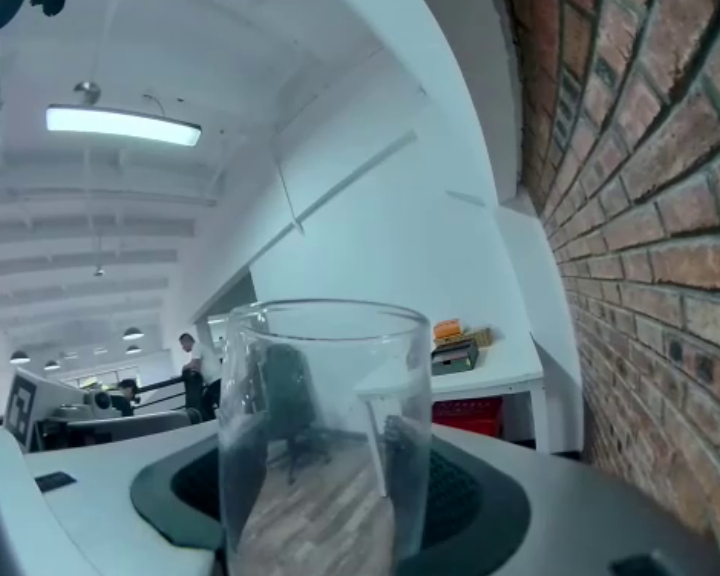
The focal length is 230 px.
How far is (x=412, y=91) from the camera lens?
1318 mm

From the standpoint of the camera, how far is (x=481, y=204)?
4.058 feet

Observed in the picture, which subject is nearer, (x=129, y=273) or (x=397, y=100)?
(x=397, y=100)

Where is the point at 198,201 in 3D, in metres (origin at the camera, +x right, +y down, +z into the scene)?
(-2.224, -1.250, 2.673)

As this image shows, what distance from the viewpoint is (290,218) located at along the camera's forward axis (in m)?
2.029

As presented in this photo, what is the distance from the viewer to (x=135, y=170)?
1.875m

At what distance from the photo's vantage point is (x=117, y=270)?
3.146 meters

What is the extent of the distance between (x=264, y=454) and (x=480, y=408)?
1186 millimetres

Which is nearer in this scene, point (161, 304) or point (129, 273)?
point (129, 273)

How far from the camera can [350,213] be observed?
5.700 ft

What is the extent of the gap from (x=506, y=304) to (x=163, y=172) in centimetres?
375.1

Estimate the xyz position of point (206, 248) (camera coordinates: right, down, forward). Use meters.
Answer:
(-2.440, -0.653, 3.192)

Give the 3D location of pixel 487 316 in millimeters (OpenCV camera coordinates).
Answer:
(739, 157, 1265)

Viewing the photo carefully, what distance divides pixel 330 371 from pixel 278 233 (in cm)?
229.5

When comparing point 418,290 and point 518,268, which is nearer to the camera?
point 518,268

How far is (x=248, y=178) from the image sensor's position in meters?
2.372

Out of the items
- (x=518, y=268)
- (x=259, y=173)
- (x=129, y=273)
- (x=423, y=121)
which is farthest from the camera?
(x=129, y=273)

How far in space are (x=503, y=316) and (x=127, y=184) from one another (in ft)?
12.900

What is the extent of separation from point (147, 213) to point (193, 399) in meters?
2.900

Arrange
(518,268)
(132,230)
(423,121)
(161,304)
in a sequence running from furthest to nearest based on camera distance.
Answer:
(161,304)
(132,230)
(423,121)
(518,268)

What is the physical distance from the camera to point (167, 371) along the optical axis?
13.677ft

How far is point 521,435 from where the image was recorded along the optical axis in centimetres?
115.3

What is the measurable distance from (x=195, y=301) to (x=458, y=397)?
4.477 m
